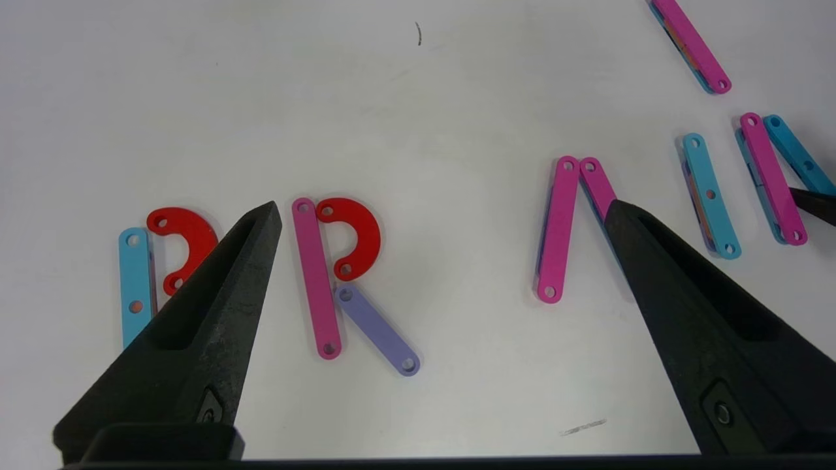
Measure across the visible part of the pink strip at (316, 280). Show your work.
True span ≈ 13.0 cm
Endpoints: (302, 197), (331, 358)
Apparent span = √((331 - 302)² + (358 - 197)²) = 164 px
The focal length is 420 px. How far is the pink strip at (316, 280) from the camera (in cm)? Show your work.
Depth = focal length · true span / apparent span = 420 · 13.0 / 164 = 33.3 cm
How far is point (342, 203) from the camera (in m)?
0.35
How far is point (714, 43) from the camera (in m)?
0.45
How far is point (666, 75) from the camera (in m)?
0.43
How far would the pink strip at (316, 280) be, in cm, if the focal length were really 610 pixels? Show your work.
Depth = focal length · true span / apparent span = 610 · 13.0 / 164 = 48.4 cm
